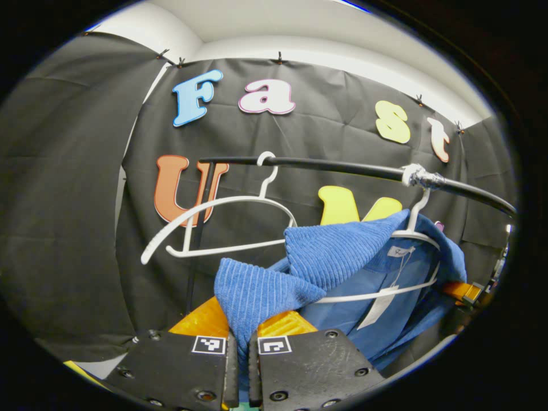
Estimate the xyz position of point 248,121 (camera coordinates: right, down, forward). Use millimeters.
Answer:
(-87, -363, 624)

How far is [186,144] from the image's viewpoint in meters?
0.626

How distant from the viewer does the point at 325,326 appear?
7.04 inches

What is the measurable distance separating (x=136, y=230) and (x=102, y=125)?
0.563 meters

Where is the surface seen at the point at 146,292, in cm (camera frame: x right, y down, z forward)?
(-61.2, 49.7, 63.9)

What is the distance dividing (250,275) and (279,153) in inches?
22.72

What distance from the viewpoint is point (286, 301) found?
91mm

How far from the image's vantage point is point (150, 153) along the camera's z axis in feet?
2.004

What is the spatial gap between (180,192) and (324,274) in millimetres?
652

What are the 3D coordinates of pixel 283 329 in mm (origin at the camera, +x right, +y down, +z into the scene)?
(8, 71, 73)

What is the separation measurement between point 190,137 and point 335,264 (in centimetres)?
72.6

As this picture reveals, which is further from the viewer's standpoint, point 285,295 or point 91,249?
point 91,249

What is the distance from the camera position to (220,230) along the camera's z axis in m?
0.586

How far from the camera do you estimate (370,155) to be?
59.1 centimetres

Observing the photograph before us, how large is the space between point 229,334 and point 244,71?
98.0 cm

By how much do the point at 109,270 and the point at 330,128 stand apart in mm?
1141

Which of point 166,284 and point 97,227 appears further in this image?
point 166,284

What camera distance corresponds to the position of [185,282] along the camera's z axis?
638mm

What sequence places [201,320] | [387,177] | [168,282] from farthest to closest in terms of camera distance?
1. [168,282]
2. [387,177]
3. [201,320]

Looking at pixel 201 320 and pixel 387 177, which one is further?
pixel 387 177

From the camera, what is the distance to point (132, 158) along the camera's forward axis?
1.963 ft

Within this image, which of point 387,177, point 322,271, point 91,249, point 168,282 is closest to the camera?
point 322,271

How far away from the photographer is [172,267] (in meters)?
0.635
